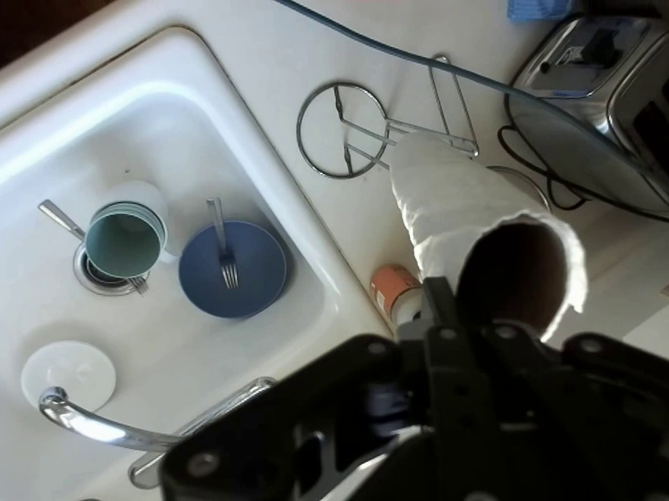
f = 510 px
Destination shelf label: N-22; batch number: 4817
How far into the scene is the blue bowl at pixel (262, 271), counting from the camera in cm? Roughly 86.0 centimetres.
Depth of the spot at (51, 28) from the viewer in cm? Roughly 133.3 centimetres.
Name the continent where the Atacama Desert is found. The Atacama Desert is in South America.
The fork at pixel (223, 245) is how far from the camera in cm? Roughly 83.7 centimetres.
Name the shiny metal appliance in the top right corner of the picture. It is a toaster.
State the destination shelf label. The destination shelf label is N-22.
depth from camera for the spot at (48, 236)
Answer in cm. Roughly 81.7 centimetres.
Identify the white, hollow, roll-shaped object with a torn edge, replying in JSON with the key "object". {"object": "paper towel roll"}
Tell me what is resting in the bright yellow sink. The sink is white rather than yellow, and it holds some dishes and cutlery.
